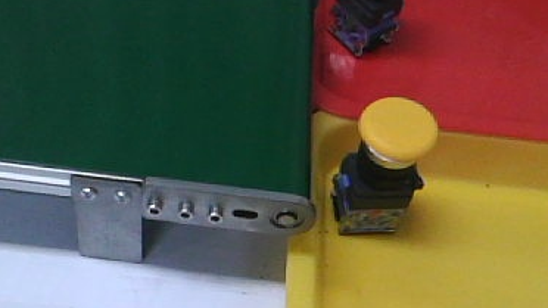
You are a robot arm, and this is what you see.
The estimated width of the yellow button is 1.4 inches.
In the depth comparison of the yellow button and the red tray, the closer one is the yellow button.
